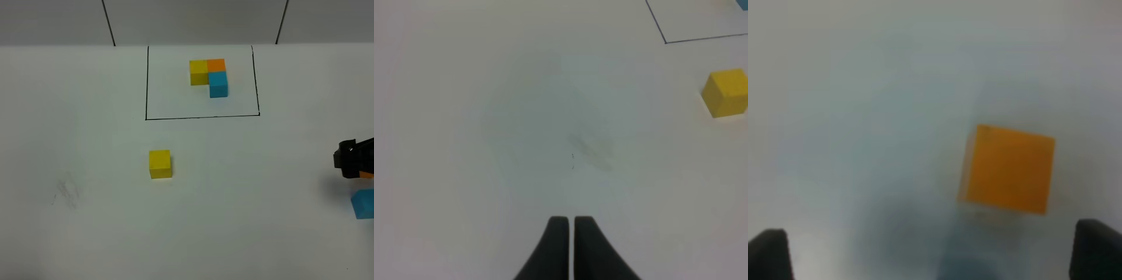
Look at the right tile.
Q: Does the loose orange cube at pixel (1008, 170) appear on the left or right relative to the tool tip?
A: right
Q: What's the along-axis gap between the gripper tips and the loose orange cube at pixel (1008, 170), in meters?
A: 0.077 m
